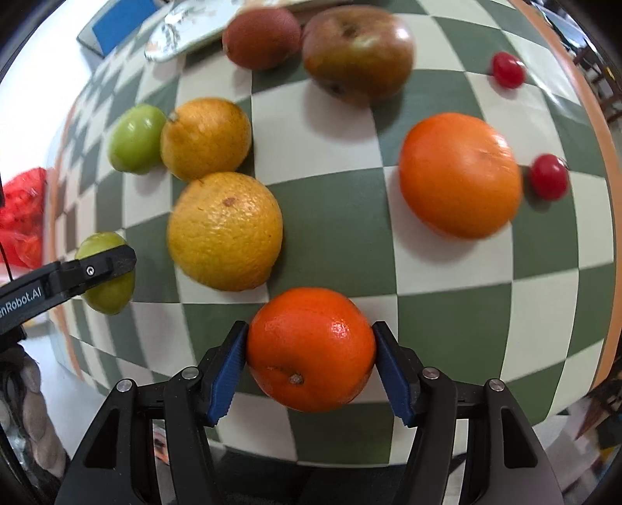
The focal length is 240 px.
the larger orange at (461, 175)/pixel (486, 377) farther from lens: Pixel (486, 377)
pixel (486, 377) → the larger orange at (461, 175) length: 135 millimeters
distance camera to pixel (343, 157): 131 millimeters
depth to the small orange at (311, 357): 84 millimeters
depth at pixel (238, 192): 108 millimeters
pixel (390, 77) depth from viewpoint: 87 millimeters
farthest of pixel (395, 237) and pixel (295, 428): Pixel (295, 428)
